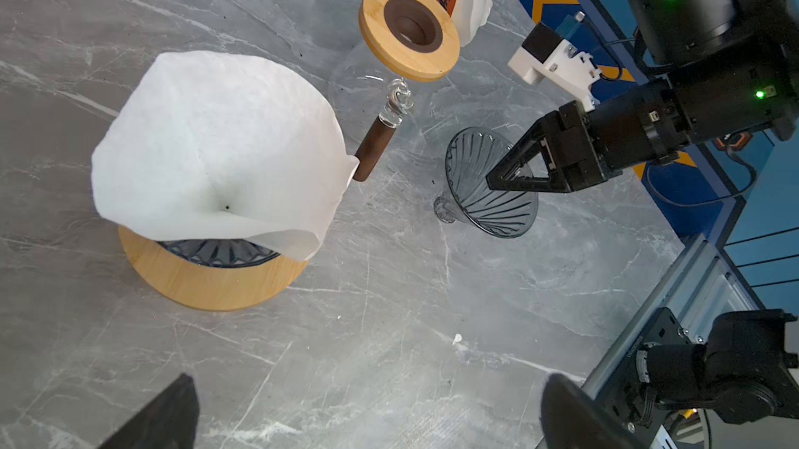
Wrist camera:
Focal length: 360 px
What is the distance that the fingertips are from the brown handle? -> Distance from the claw tips to the brown handle is estimated at 243mm.
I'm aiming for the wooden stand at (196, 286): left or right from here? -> From the hand's current position, the wooden stand at (196, 286) is to the left.
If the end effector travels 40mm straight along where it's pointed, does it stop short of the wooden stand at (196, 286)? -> Yep.
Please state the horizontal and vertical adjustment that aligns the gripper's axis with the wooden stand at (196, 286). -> In the end effector's frame, pointing the fingers straight at the wooden stand at (196, 286) calls for a shift of 97mm left and 47mm down.
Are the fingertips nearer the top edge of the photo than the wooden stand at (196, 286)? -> Nope.
